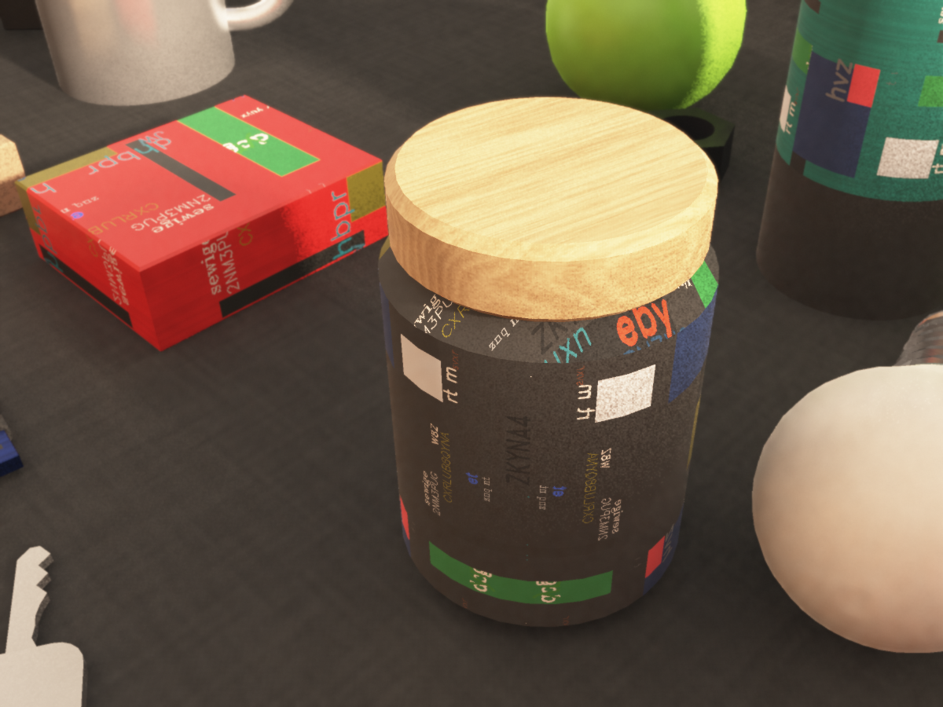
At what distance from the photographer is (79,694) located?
19.9 cm

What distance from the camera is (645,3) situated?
1.178 ft

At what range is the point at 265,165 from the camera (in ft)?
1.051

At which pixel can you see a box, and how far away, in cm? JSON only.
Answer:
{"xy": [204, 216], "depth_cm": 29.6}

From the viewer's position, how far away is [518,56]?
0.463 metres

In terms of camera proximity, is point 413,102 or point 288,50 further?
point 288,50

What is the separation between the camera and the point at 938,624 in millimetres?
179

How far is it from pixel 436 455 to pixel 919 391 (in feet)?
0.296

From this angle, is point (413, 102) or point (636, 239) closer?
point (636, 239)

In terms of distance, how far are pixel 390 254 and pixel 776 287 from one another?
16.6 centimetres

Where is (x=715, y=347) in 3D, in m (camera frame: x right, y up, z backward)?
(0.070, 0.002, -0.289)

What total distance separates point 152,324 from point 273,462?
0.203 feet

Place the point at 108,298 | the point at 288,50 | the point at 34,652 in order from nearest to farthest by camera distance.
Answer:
the point at 34,652 < the point at 108,298 < the point at 288,50

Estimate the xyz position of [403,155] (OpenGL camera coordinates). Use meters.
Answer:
(-0.012, 0.035, -0.179)

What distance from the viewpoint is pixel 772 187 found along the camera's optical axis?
0.304 metres

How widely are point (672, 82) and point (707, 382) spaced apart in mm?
147

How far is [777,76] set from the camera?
43.9cm

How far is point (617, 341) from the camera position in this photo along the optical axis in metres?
0.165
